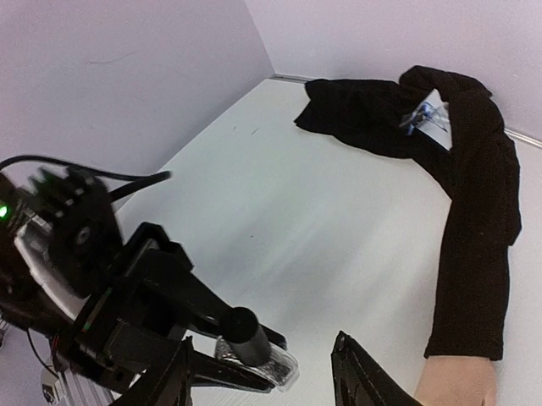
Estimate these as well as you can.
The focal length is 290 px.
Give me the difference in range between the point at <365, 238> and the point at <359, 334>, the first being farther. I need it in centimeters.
7 centimeters

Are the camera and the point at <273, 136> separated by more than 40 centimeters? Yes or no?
yes

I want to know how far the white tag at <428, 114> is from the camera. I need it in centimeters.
37 centimeters

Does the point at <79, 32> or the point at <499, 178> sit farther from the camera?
the point at <79, 32>

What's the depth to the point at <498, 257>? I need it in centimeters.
24 centimeters

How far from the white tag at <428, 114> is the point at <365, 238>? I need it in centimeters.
21 centimeters

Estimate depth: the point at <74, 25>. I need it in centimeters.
41 centimeters

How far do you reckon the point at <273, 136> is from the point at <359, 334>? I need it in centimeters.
40 centimeters

